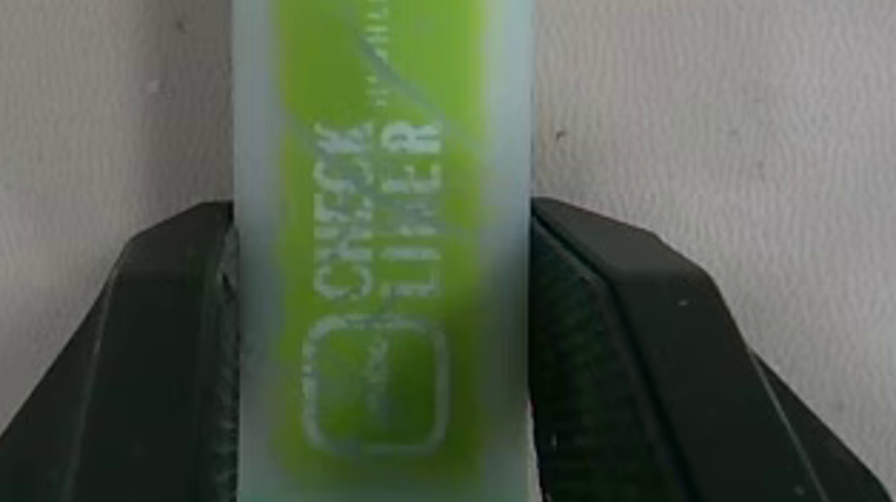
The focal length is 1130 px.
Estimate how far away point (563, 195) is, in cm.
9.2
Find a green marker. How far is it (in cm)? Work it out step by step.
Location: (386, 292)
Edge pixels: (239, 230), (525, 231)
Size in the image = √((525 - 239)² + (231 - 230)²) = 286 px
Actual size ≈ 2.4 cm
Distance from the camera = focal length × actual size / size in the image = 1130 × 2.4 / 286 = 9.5 cm
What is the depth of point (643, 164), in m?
0.094
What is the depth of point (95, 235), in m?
0.101
